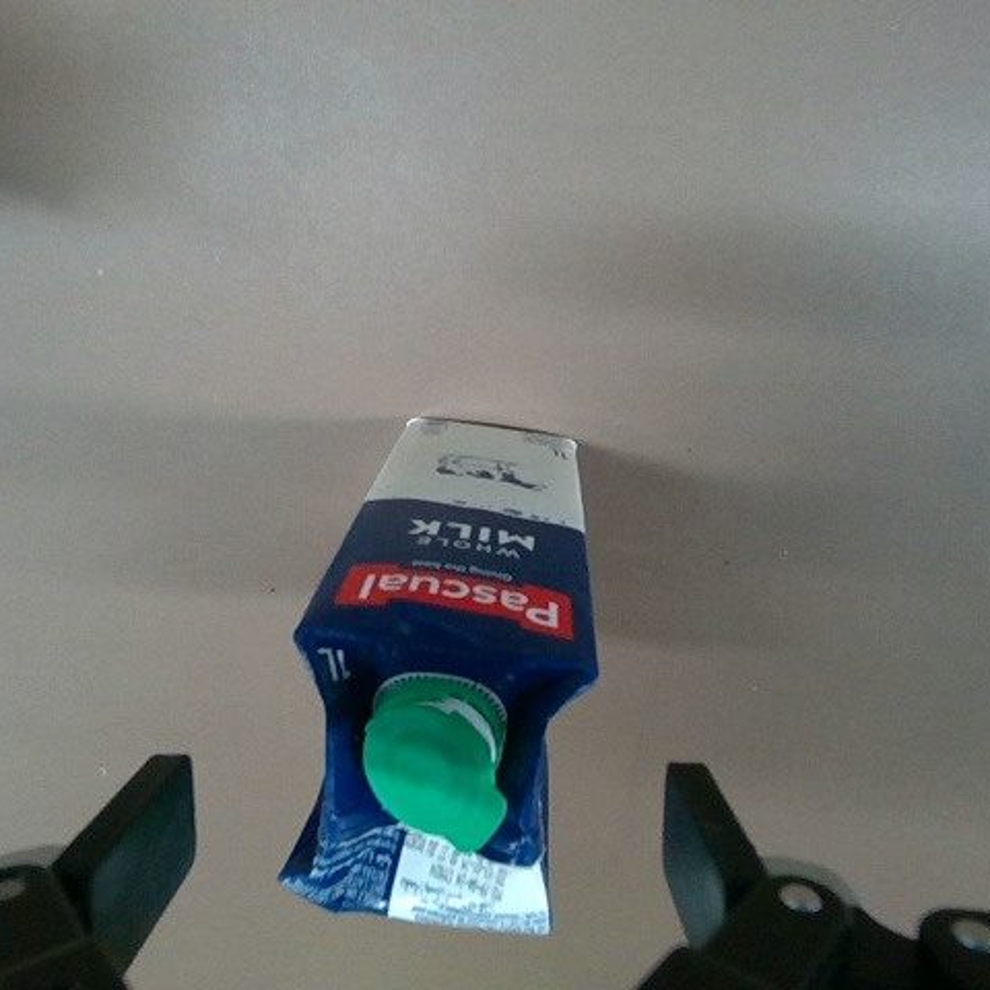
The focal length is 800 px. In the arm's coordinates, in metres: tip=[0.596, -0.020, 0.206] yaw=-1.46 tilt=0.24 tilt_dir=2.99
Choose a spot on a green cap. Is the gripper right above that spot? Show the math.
Green cap: at (436, 733)
Going straight down, the gripper lands at: (431, 799)
Gap right in the picture: about 0.001 m
Gap up in the picture: about 0.014 m
Picture right, in the arm's axes = (cos(yaw), sin(yaw)) = (cos(-1.46), sin(-1.46)) = (0.111, -0.994)
Picture up, in the arm's axes = (-sin(yaw), cos(yaw)) = (0.994, 0.111)
Move = gap right * picture right + gap up * picture up = 0.001 * (0.111, -0.994) + 0.014 * (0.994, 0.111) = (0.014, 0.001) m
Target = tip + move = (0.596, -0.020) + (0.014, 0.001) = (0.610, -0.019) m
Length of the move = sqrt(0.014^2 + 0.001^2) = 0.014 m
Lined up (within 0.02 m)? 0.014 < 0.02, so yes
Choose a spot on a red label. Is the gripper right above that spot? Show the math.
Red label: at (541, 609)
Going straight down, the gripper lands at: (431, 799)
Gap right in the picture: about 0.023 m
Gap up in the picture: about 0.025 m
Picture right, in the arm's axes = (cos(yaw), sin(yaw)) = (cos(-1.46), sin(-1.46)) = (0.111, -0.994)
Picture up, in the arm's axes = (-sin(yaw), cos(yaw)) = (0.994, 0.111)
Move = gap right * picture right + gap up * picture up = 0.023 * (0.111, -0.994) + 0.025 * (0.994, 0.111) = (0.027, -0.020) m
Target = tip + move = (0.596, -0.020) + (0.027, -0.020) = (0.623, -0.040) m
Length of the move = sqrt(0.027^2 + (-0.020)^2) = 0.034 m
Lined up (within 0.02 m)? 0.034 >= 0.02, so no
